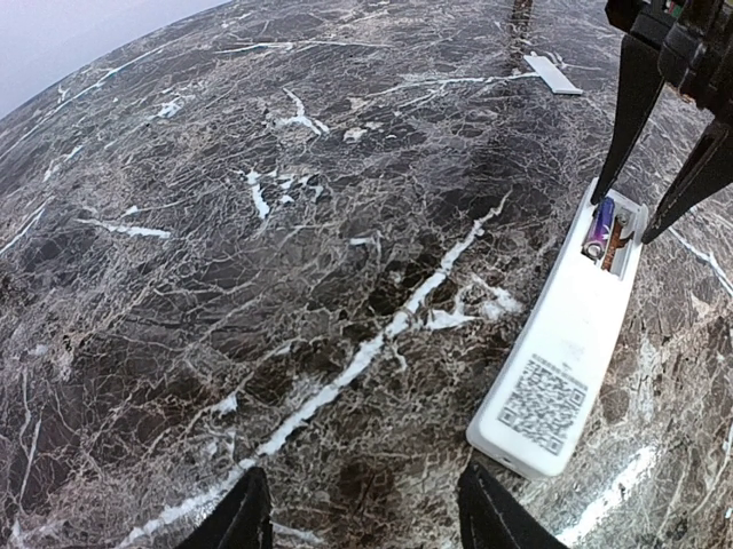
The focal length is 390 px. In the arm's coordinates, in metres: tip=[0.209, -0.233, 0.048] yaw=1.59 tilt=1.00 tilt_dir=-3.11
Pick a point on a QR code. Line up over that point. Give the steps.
QR code: at (541, 408)
Going straight down, the gripper lands at: (369, 489)
Error right in the picture: about 0.058 m
Error up in the picture: about 0.021 m
Picture right, in the arm's axes = (cos(yaw), sin(yaw)) = (cos(1.59), sin(1.59)) = (-0.019, 1.000)
Picture up, in the arm's axes = (-sin(yaw), cos(yaw)) = (-1.000, -0.019)
Move = error right * picture right + error up * picture up = 0.058 * (-0.019, 1.000) + 0.021 * (-1.000, -0.019) = (-0.022, 0.058) m
Goal = tip + move = (0.209, -0.233) + (-0.022, 0.058) = (0.187, -0.175) m
Length of the move = sqrt((-0.022)^2 + 0.058^2) = 0.062 m
Lined up before the move (within 0.02 m)? 0.062 >= 0.02, so no
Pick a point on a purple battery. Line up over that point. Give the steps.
Purple battery: at (599, 235)
Going straight down, the gripper lands at: (369, 489)
Error right in the picture: about 0.108 m
Error up in the picture: about 0.094 m
Picture right, in the arm's axes = (cos(yaw), sin(yaw)) = (cos(1.59), sin(1.59)) = (-0.019, 1.000)
Picture up, in the arm's axes = (-sin(yaw), cos(yaw)) = (-1.000, -0.019)
Move = error right * picture right + error up * picture up = 0.108 * (-0.019, 1.000) + 0.094 * (-1.000, -0.019) = (-0.096, 0.106) m
Goal = tip + move = (0.209, -0.233) + (-0.096, 0.106) = (0.113, -0.127) m
Length of the move = sqrt((-0.096)^2 + 0.106^2) = 0.143 m
Lined up before the move (within 0.02 m)? 0.143 >= 0.02, so no
